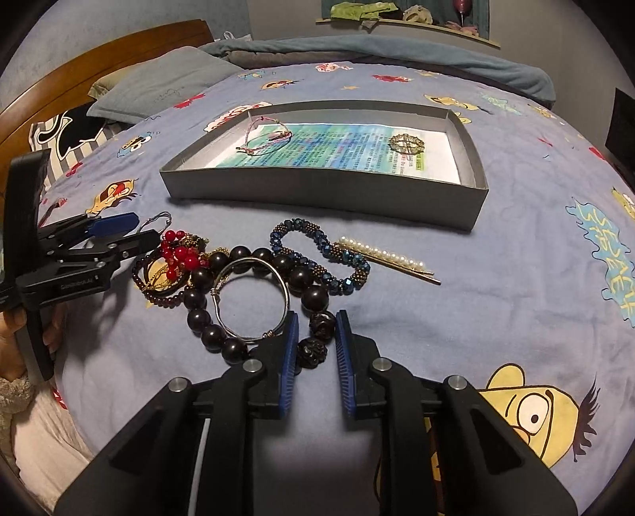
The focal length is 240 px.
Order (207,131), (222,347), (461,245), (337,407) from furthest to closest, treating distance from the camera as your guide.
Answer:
(207,131), (461,245), (222,347), (337,407)

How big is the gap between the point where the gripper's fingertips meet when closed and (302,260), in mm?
39

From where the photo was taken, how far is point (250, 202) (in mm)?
195

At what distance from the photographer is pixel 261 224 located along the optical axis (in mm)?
176

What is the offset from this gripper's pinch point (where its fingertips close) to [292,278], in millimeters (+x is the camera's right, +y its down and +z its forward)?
(-13, -27, 2)

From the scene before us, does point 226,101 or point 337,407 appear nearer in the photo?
point 337,407

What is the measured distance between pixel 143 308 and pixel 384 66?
111.1cm

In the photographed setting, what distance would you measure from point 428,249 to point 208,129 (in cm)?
42.7

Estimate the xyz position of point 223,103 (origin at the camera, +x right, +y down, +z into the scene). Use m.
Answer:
(-0.235, -0.407, 0.506)

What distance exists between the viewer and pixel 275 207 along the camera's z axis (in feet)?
0.610

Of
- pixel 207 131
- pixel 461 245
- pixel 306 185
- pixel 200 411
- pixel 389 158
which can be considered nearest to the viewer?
pixel 200 411

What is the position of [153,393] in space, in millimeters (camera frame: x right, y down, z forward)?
(-93, 77, 102)

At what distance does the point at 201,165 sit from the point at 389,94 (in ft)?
1.337

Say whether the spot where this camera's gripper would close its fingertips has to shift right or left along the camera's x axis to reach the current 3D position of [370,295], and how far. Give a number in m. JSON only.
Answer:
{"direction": "right", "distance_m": 0.028}

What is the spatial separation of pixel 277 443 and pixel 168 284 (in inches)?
4.91

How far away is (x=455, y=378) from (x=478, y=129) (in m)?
0.372

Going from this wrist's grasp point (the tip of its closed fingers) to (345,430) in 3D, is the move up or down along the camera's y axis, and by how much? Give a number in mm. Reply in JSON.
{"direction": "down", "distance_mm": 36}

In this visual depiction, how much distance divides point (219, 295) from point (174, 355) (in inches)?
1.87

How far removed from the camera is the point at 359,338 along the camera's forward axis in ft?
0.312

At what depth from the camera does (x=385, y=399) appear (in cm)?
6.4

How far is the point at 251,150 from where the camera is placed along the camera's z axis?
27.1 centimetres

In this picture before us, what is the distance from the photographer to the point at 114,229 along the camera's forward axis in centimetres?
18.6

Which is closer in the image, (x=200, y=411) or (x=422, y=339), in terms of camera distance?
(x=200, y=411)

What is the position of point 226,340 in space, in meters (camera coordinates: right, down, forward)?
(-0.045, 0.040, 0.114)

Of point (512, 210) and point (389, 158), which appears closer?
point (512, 210)

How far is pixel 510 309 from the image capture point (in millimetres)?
102

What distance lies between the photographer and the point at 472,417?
4.9cm
